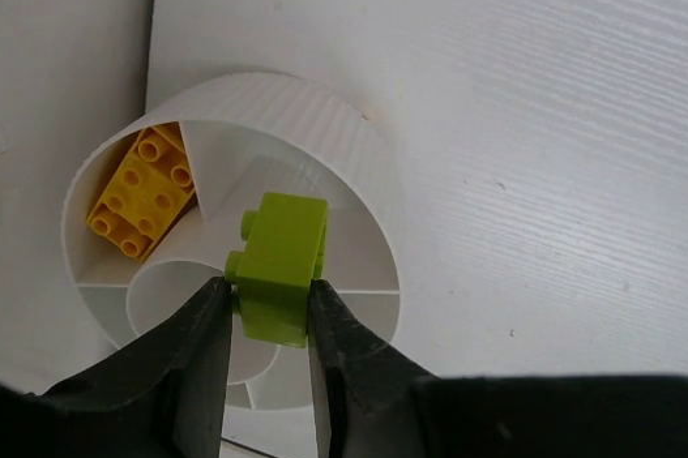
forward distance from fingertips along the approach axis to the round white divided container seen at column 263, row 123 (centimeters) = 7.7
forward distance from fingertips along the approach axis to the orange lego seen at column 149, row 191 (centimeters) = 7.4
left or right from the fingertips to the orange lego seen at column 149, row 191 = left
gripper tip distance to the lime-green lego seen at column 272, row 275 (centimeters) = 1.9
